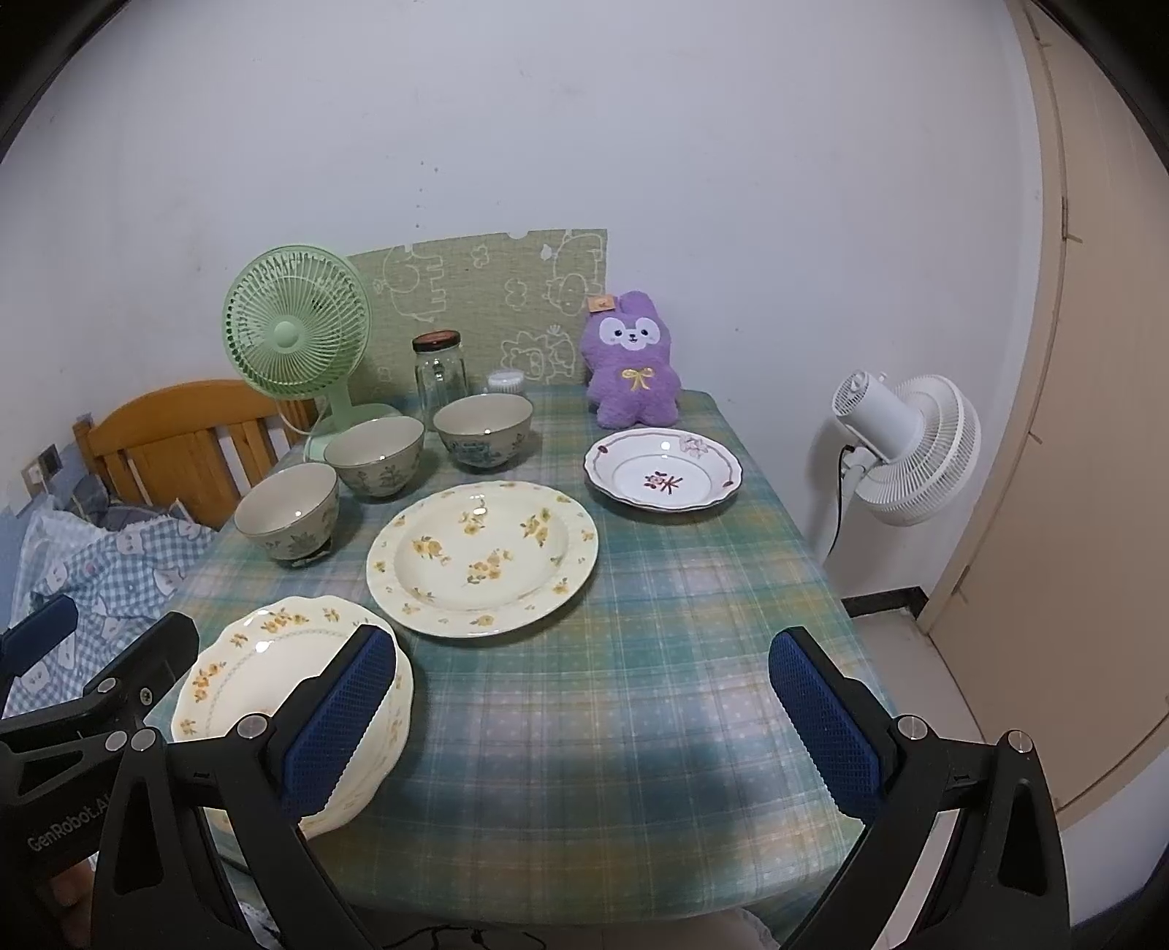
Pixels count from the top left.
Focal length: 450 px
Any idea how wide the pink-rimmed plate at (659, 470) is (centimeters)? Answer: 17.4 centimeters
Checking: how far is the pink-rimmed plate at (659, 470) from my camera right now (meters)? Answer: 0.528 meters
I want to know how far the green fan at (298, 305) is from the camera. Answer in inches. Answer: 17.0 inches
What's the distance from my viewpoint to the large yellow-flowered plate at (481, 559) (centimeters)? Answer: 40.8 centimeters
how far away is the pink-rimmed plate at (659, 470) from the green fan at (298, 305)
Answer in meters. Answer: 0.491 meters
